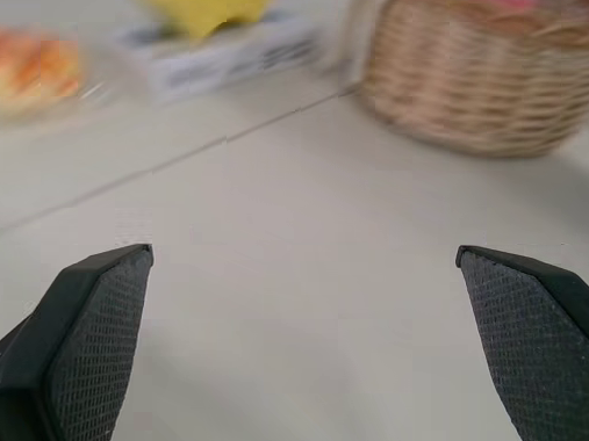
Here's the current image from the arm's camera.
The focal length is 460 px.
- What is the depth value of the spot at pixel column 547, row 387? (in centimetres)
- ~7.4 cm
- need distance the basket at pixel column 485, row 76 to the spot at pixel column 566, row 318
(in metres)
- ~0.290 m
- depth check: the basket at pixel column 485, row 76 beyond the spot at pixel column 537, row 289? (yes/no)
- yes
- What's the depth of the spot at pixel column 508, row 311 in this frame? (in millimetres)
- ~86 mm
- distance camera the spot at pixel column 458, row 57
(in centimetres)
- ~32.2 cm
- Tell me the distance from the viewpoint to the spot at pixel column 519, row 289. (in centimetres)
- ~8.2 cm
